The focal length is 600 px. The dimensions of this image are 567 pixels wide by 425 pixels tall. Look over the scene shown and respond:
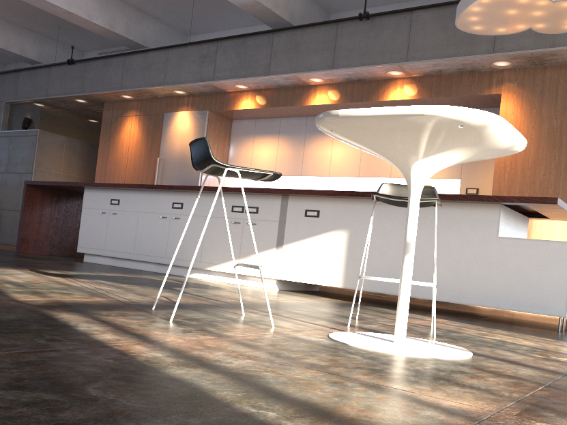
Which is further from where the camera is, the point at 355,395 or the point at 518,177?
the point at 518,177

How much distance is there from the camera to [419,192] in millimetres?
2639

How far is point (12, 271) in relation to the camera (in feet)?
15.1

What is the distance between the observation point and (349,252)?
17.5 feet

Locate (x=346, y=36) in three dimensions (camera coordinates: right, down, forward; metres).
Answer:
(0.79, -2.18, 7.57)

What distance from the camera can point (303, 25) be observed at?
7.85 m

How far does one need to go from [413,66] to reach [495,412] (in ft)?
20.2

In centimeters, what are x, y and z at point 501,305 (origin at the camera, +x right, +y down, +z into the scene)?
(166, 71, 452)

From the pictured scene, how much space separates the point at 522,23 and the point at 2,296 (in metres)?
4.82

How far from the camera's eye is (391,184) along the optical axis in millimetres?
3550

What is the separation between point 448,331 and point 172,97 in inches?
295

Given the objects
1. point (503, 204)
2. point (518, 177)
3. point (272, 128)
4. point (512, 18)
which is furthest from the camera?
point (272, 128)

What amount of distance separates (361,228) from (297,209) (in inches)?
28.1

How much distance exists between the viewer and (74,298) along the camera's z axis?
3.12 meters

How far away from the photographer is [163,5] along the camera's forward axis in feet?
31.1

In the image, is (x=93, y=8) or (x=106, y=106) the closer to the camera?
(x=93, y=8)

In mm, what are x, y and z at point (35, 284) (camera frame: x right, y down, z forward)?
(-1505, 436, 3702)

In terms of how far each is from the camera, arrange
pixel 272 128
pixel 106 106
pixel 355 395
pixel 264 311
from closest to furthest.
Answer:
pixel 355 395 → pixel 264 311 → pixel 272 128 → pixel 106 106

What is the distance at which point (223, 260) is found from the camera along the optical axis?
6157 mm

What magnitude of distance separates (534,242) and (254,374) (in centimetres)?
341

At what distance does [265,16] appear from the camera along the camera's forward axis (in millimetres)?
8155

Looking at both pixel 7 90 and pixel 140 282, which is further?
pixel 7 90

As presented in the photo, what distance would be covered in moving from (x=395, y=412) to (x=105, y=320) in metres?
1.41
